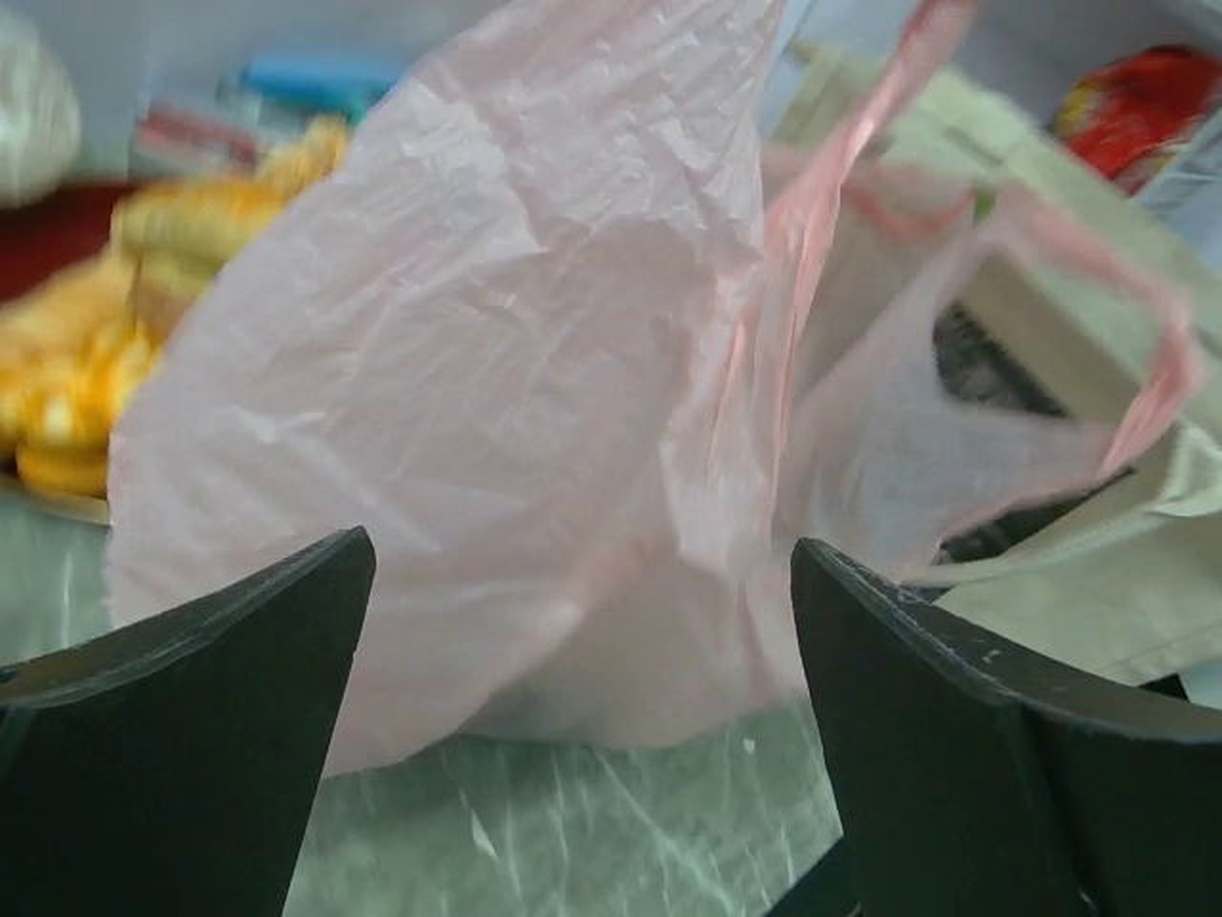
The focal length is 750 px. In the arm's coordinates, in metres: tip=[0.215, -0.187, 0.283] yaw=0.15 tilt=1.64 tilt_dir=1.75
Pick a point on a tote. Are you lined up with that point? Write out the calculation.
Tote: pixel (1108, 593)
Where the gripper would land, going straight down: (343, 888)
Gap right in the picture ≈ 0.343 m
Gap up in the picture ≈ 0.142 m
Picture right, in the arm's axes = (cos(yaw), sin(yaw)) = (cos(0.15), sin(0.15)) = (0.989, 0.149)
Picture up, in the arm's axes = (-sin(yaw), cos(yaw)) = (-0.149, 0.989)
Move = gap right × picture right + gap up × picture up = 0.343 × (0.989, 0.149) + 0.142 × (-0.149, 0.989) = (0.318, 0.192) m
Goal = tip + move = (0.215, -0.187) + (0.318, 0.192) = (0.533, 0.005) m
Length of the move = √(0.318² + 0.192²) = 0.371 m
Lined up (within 0.02 m)? 0.371 ≥ 0.02, so no
